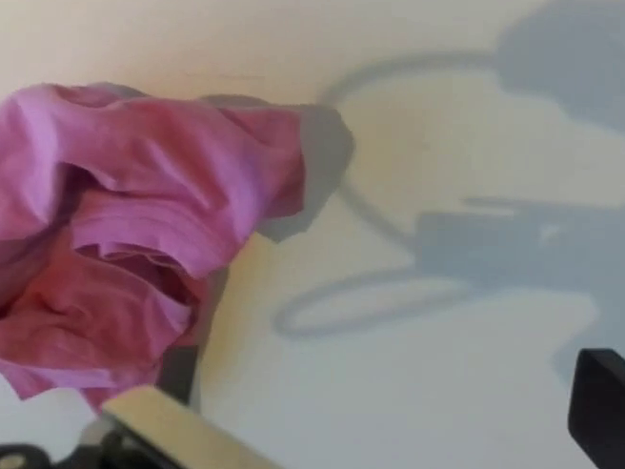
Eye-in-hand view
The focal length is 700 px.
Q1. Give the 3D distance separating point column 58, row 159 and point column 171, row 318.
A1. That's roughly 126 millimetres.

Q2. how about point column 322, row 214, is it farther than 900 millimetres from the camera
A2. No.

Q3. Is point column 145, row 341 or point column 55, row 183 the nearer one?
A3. Point column 55, row 183, it seems.

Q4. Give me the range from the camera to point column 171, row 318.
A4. Around 381 millimetres.

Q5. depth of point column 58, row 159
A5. I'd estimate 287 millimetres.

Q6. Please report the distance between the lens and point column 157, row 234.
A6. Close to 304 millimetres.

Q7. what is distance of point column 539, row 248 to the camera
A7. The camera is 381 millimetres from point column 539, row 248.

